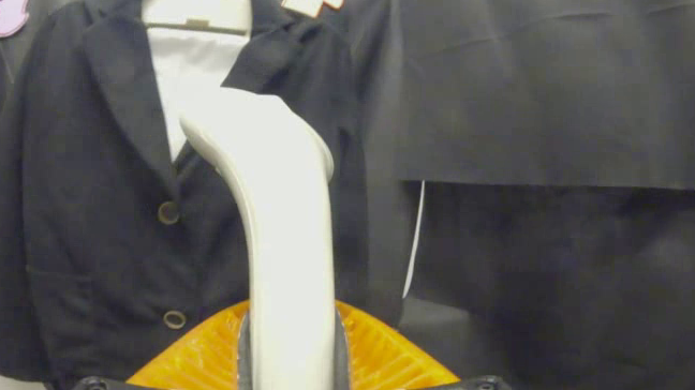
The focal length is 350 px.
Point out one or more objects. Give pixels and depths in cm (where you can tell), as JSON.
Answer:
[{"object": "dark blazer", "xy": [106, 204], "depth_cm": 26.7}, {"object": "white hanger", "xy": [198, 5]}, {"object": "black cloth panel", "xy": [600, 64]}, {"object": "garment steamer", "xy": [278, 225], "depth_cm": 12.5}]

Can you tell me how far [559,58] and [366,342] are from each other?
2.325ft

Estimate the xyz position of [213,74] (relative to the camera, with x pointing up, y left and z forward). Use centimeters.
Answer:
(14.8, 14.1, 33.0)

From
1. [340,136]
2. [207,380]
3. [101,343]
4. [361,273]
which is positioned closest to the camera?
[207,380]

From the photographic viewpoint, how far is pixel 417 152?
0.903 meters

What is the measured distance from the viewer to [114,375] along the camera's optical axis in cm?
25.2

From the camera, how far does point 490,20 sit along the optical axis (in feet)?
2.243

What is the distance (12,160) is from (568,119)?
853 mm

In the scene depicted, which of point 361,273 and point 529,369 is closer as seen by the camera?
point 361,273

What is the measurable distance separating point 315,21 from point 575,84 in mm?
504

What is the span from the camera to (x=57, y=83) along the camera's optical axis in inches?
9.53

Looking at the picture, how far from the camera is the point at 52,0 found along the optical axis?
1.572ft

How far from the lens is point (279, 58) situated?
0.340 metres

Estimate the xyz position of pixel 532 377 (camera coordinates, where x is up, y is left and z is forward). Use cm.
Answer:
(-53.6, -48.7, 64.9)

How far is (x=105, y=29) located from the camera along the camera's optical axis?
10.07 inches

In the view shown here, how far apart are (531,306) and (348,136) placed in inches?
25.50

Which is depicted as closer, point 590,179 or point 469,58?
point 590,179

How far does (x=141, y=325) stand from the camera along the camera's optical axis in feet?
0.906
